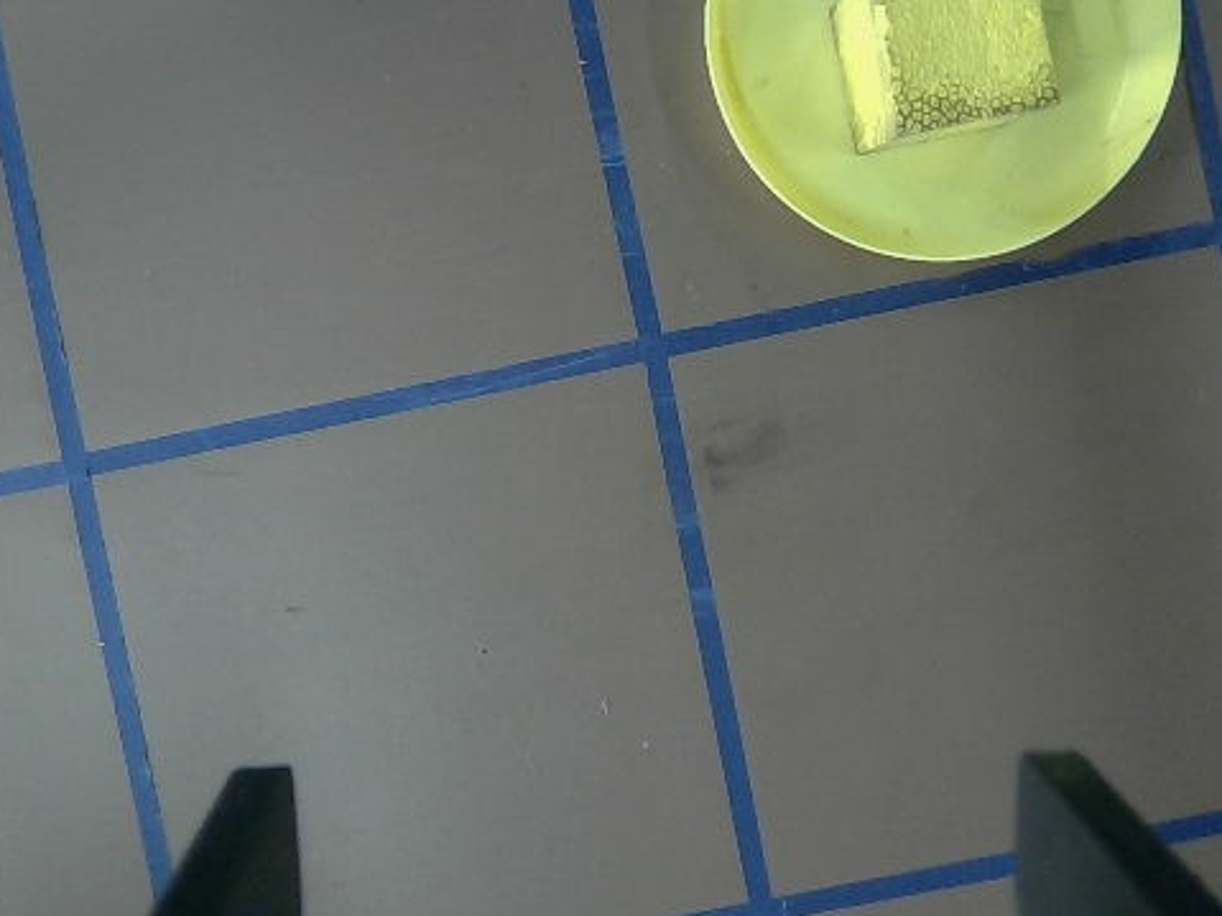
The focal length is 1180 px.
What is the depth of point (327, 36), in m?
0.481
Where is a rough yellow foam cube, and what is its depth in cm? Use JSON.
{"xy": [942, 34], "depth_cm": 41.3}
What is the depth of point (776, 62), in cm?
47.5
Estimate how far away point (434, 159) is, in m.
0.481
